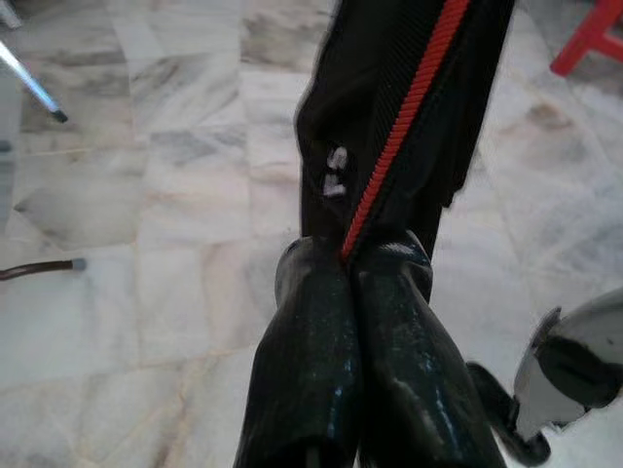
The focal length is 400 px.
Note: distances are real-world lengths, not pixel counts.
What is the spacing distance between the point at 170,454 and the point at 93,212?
575mm

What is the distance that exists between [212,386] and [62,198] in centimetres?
60.2

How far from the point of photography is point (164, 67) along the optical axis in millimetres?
1176

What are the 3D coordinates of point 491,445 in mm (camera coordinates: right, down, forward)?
(27, 34, 62)

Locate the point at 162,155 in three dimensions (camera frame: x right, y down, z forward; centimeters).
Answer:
(-41.1, -20.0, 101.0)

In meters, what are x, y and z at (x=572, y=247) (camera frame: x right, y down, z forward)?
(0.581, 0.034, 0.898)

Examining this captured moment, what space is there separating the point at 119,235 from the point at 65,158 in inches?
11.94

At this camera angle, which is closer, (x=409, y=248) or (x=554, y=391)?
(x=409, y=248)

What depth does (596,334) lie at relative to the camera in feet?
1.240

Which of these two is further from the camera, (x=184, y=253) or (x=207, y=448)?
(x=184, y=253)

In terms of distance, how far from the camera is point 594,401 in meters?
0.399

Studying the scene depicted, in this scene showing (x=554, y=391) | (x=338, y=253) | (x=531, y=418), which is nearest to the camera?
(x=338, y=253)

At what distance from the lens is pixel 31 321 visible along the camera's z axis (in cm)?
81.7

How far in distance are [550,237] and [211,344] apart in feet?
2.617

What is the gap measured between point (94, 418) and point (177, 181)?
540 mm

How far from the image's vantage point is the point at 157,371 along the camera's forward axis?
30.27 inches

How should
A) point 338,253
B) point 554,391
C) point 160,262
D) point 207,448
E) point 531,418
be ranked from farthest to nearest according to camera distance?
point 160,262 → point 207,448 → point 531,418 → point 554,391 → point 338,253

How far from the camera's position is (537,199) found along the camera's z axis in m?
0.958

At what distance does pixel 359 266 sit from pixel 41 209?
43.43 inches

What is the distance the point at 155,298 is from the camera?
0.834m

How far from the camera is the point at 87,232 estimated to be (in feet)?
2.968

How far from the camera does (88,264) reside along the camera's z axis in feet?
2.853

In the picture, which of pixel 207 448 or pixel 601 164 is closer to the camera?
pixel 207 448
